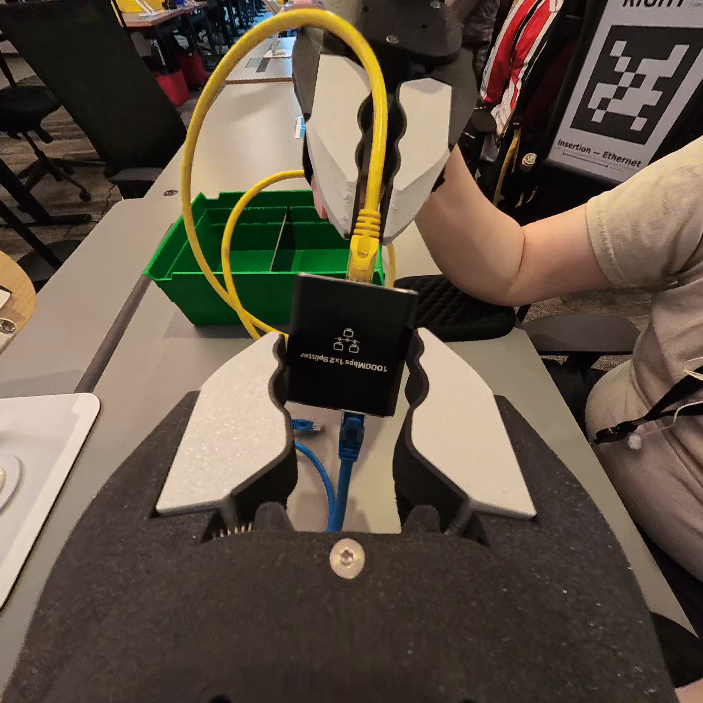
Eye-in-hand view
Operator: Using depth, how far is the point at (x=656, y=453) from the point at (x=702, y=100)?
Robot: 23.1 inches
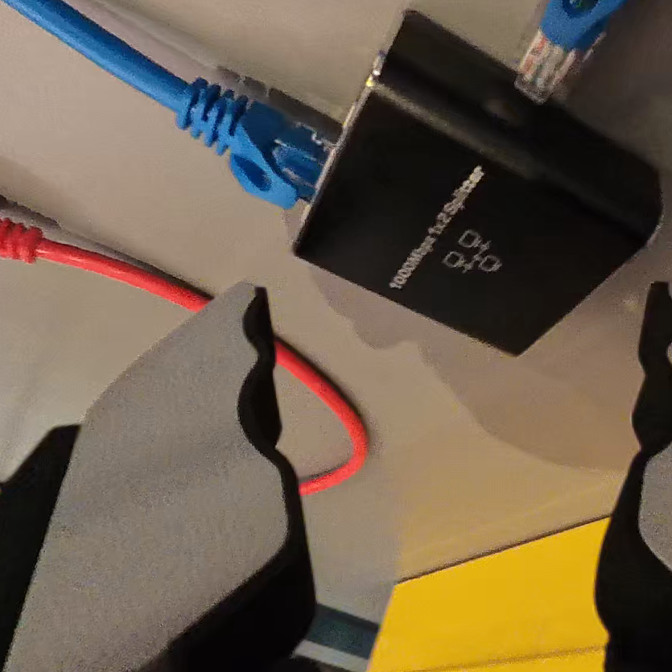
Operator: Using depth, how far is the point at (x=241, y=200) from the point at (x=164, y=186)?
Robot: 0.7 inches
